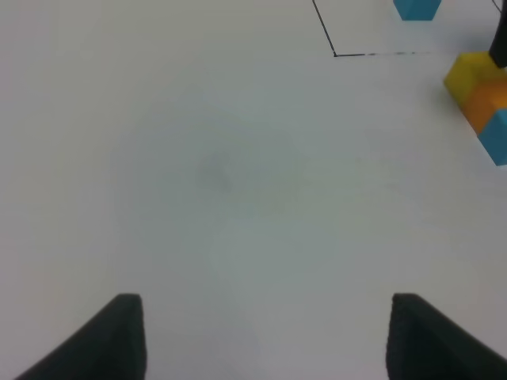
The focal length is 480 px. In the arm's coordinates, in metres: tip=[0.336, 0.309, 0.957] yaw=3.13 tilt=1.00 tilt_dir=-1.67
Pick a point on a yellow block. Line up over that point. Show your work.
Yellow block: pixel (472, 69)
Going straight down, the gripper lands: below the picture
Gap right in the picture ≈ 0.236 m
Gap up in the picture ≈ 0.319 m
Picture right, in the arm's axes = (cos(yaw), sin(yaw)) = (cos(3.13), sin(3.13)) = (-1.000, 0.012)
Picture up, in the arm's axes = (-sin(yaw), cos(yaw)) = (-0.012, -1.000)
Move = gap right × picture right + gap up × picture up = 0.236 × (-1.000, 0.012) + 0.319 × (-0.012, -1.000) = (-0.240, -0.316) m
New position = tip + move = (0.336, 0.309) + (-0.240, -0.316) = (0.096, -0.007) m
Distance to move = √((-0.240)² + (-0.316)²) = 0.397 m
Already lined up (within 0.02 m)? 0.397 ≥ 0.02, so no
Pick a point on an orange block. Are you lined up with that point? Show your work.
Orange block: pixel (488, 98)
Going straight down, the gripper lands: below the picture
Gap right in the picture ≈ 0.243 m
Gap up in the picture ≈ 0.282 m
Picture right, in the arm's axes = (cos(yaw), sin(yaw)) = (cos(3.13), sin(3.13)) = (-1.000, 0.012)
Picture up, in the arm's axes = (-sin(yaw), cos(yaw)) = (-0.012, -1.000)
Move = gap right × picture right + gap up × picture up = 0.243 × (-1.000, 0.012) + 0.282 × (-0.012, -1.000) = (-0.246, -0.279) m
New position = tip + move = (0.336, 0.309) + (-0.246, -0.279) = (0.090, 0.030) m
Distance to move = √((-0.246)² + (-0.279)²) = 0.372 m
Lined up (within 0.02 m)? 0.372 ≥ 0.02, so no
